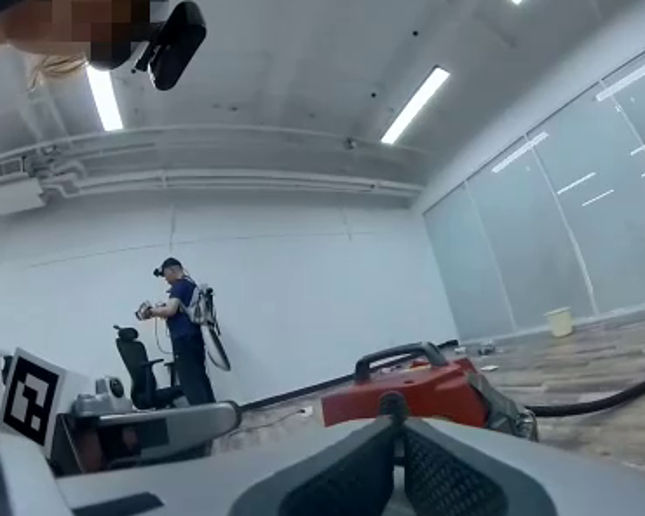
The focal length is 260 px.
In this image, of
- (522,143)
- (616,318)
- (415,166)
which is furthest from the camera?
(415,166)

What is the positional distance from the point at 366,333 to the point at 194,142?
3290mm

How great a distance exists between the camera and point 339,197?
14.054ft

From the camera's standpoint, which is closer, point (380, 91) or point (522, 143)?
point (522, 143)

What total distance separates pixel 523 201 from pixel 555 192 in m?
0.418

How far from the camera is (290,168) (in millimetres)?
4010

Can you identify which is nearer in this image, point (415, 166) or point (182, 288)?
point (182, 288)

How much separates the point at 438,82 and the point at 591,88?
167.4 centimetres

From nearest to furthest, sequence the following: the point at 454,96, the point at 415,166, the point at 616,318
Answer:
the point at 616,318, the point at 454,96, the point at 415,166

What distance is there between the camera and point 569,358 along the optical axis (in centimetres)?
114.2

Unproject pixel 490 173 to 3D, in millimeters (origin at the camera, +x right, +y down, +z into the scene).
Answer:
(2166, -1218, 3018)

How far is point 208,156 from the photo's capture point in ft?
12.350

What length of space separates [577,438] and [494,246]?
311.0 centimetres

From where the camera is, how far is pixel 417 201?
449.0 cm

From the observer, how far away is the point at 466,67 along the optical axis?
2.861 m

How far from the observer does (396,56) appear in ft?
9.682

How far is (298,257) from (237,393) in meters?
1.885

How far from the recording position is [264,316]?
10.742 ft

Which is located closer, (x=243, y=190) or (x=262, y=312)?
(x=262, y=312)

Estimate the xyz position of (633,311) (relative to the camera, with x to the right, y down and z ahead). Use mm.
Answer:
(2918, 400, 1369)

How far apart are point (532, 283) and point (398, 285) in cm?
194.6

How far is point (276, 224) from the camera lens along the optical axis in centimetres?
380.6

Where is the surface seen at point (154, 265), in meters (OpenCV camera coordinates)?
(-2.068, 0.047, 3.154)
